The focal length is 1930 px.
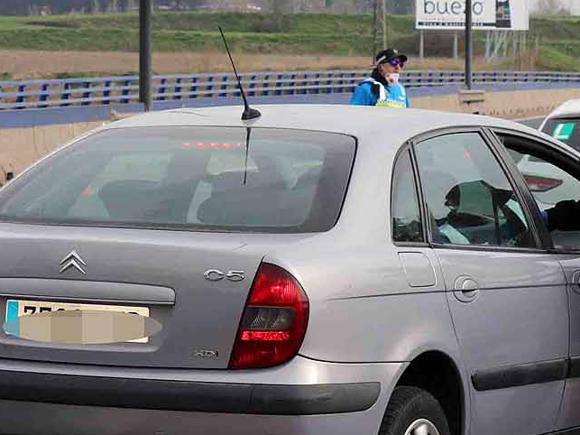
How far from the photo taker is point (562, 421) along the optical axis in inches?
265

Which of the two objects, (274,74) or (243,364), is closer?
(243,364)

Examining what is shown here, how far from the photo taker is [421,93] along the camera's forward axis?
58840 millimetres

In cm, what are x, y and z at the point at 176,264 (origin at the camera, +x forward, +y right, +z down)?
(553, -33, 14)

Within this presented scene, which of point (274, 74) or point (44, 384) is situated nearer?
point (44, 384)

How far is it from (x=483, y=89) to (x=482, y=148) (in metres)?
57.0

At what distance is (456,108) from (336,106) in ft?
153

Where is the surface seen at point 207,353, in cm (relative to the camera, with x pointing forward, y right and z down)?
(548, -23, 38)

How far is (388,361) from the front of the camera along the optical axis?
567 cm

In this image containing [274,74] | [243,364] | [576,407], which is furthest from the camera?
[274,74]

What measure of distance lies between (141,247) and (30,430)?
0.62 metres

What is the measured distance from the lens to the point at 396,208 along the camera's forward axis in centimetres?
604

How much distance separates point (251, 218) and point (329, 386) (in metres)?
0.63

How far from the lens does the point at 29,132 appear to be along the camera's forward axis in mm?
27798

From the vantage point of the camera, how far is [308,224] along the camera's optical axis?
227 inches

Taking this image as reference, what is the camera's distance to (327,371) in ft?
18.0

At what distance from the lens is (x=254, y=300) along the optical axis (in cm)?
546

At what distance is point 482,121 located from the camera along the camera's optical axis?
22.8 feet

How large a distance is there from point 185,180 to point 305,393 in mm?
923

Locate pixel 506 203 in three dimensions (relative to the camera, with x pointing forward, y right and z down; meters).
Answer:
(6.66, 0.75, -0.05)

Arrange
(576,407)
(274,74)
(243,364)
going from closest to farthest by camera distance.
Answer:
(243,364), (576,407), (274,74)

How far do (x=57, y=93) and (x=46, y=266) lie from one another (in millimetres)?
37068
